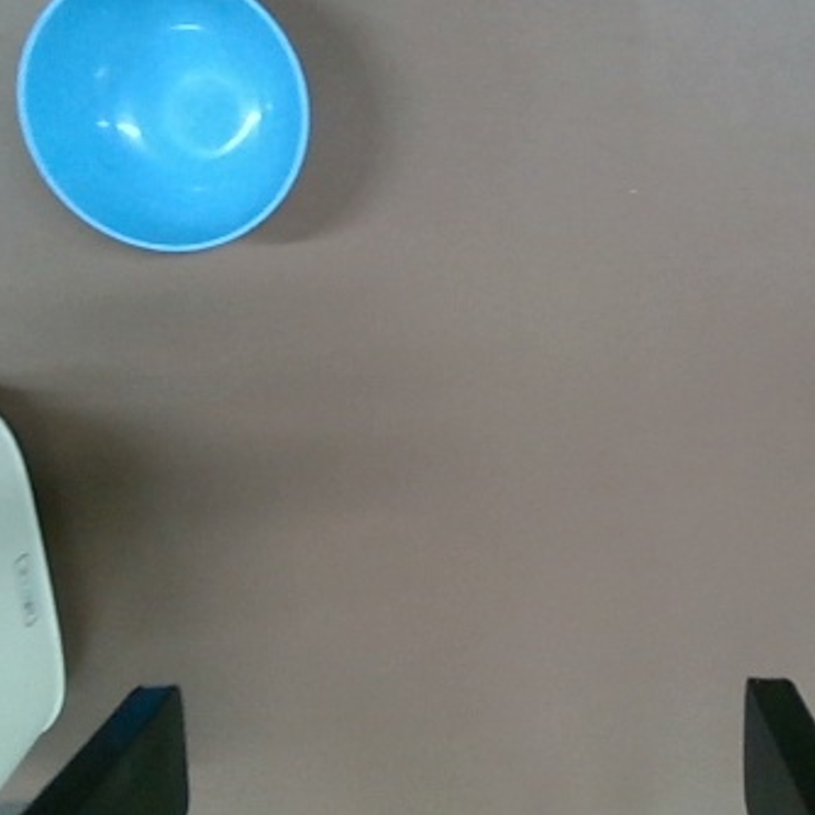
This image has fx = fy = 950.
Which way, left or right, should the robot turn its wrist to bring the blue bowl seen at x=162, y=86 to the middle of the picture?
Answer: left
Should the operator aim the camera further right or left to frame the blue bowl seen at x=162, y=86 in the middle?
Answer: left
